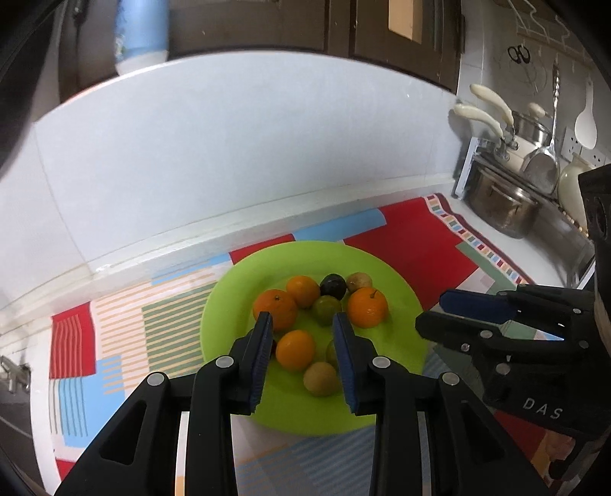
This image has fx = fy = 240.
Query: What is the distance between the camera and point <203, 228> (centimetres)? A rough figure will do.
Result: 26
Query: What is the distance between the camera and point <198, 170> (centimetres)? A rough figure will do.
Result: 22
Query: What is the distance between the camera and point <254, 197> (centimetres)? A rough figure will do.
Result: 28
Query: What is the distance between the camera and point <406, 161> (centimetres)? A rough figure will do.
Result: 36
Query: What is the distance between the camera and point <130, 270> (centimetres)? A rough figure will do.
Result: 22
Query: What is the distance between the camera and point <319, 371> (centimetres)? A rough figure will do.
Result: 17
